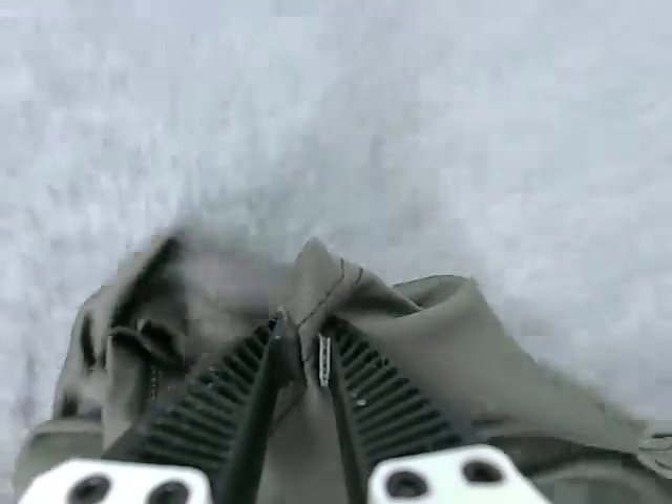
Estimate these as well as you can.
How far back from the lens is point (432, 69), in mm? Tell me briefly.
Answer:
In camera coordinates, point (432, 69) has a depth of 293 millimetres.
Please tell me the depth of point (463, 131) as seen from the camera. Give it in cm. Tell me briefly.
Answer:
The camera sees point (463, 131) at a depth of 29.1 centimetres.
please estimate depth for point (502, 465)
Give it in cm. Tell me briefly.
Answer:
The distance from the camera to point (502, 465) is 7.3 centimetres.
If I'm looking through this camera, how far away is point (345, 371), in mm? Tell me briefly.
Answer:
From where the picture was taken, point (345, 371) is about 105 millimetres away.
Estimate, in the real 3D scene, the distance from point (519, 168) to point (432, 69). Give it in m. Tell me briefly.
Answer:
The distance separating point (519, 168) and point (432, 69) is roughly 0.081 metres.
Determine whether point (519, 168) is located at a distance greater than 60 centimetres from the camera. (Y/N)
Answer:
N.
